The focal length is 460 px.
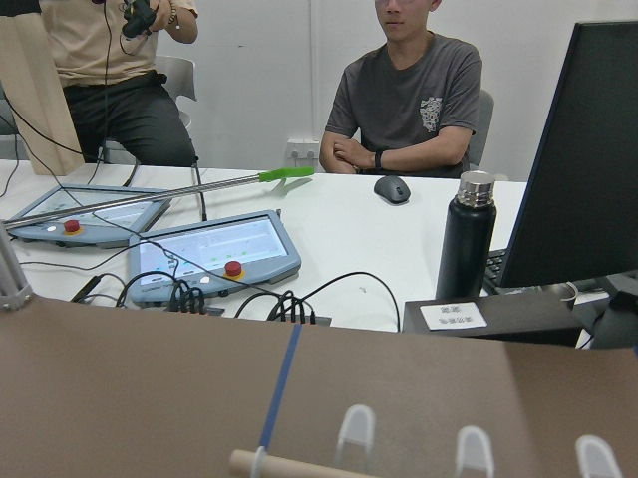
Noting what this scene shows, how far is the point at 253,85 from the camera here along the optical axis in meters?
2.336

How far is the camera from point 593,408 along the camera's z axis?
0.469m

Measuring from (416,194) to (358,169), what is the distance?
1.155 ft

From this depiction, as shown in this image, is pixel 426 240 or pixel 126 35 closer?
pixel 426 240

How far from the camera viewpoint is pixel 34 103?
1145mm

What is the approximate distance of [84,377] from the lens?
20.31 inches

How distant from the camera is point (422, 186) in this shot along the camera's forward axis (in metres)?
1.144

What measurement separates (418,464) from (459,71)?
1177 millimetres

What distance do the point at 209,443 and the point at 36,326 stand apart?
305 millimetres

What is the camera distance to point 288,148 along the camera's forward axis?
2.467 m

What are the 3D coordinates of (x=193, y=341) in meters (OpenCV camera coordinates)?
(-0.154, 0.126, 0.561)

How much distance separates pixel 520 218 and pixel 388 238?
428 millimetres

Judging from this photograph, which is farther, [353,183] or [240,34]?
[240,34]

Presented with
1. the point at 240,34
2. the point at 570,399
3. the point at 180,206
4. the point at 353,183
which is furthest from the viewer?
the point at 240,34

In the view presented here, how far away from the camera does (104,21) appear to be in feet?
4.604

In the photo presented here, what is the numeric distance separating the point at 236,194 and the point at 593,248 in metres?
0.778

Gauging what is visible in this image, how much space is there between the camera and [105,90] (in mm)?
1470

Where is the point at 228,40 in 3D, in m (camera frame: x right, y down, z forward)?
(-0.444, -0.959, 2.238)

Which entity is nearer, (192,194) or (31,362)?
(31,362)

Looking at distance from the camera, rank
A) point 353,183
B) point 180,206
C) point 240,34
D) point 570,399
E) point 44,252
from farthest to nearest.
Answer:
point 240,34, point 353,183, point 180,206, point 44,252, point 570,399

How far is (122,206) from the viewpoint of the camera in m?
1.005

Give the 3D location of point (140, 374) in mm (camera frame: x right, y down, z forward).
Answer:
(-202, 155, 517)

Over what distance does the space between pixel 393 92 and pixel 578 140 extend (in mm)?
982
